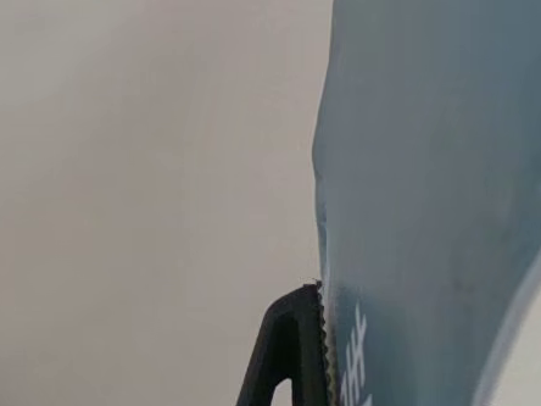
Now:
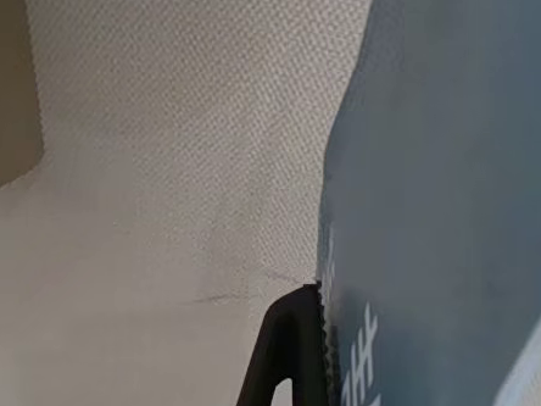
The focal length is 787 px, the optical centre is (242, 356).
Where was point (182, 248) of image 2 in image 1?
out of view
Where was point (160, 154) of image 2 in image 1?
out of view
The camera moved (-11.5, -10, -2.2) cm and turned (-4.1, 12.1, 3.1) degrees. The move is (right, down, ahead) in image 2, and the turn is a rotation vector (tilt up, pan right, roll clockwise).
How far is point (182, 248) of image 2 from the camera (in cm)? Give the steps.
In image 1: out of view, so can't triangulate
Estimated depth ~ 23.9 cm
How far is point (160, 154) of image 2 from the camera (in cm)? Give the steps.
In image 1: out of view, so can't triangulate
Estimated depth ~ 21.3 cm
